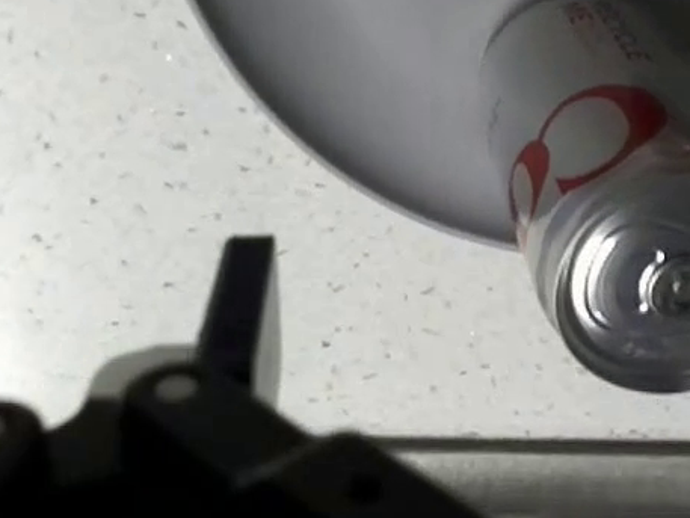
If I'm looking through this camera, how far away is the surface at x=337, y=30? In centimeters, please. The surface at x=337, y=30 sits about 30 centimeters away.
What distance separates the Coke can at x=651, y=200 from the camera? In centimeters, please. I'd say 21 centimeters.
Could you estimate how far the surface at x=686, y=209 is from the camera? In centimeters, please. The surface at x=686, y=209 sits about 21 centimeters away.
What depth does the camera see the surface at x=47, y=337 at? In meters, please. About 0.35 meters from the camera.
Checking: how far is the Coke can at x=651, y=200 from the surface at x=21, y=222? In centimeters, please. approx 19 centimeters
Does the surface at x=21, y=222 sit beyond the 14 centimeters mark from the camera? Yes.
